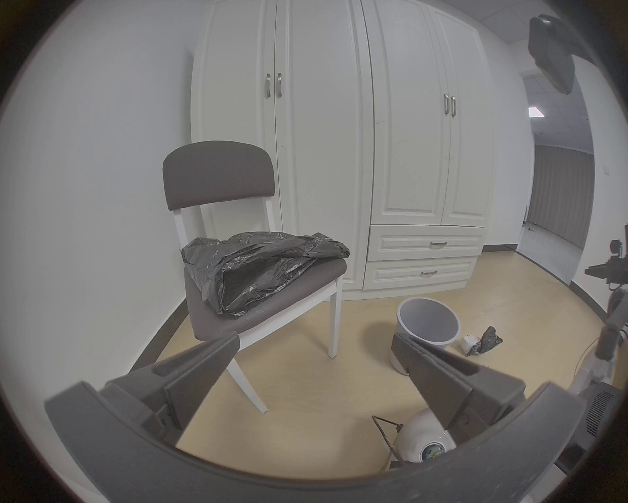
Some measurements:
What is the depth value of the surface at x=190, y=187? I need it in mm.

422

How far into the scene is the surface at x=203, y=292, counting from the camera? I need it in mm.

243

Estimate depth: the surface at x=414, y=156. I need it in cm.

62

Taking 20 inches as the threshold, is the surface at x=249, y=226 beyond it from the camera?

Yes

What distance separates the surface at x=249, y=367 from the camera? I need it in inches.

23

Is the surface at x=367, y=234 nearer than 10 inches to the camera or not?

No

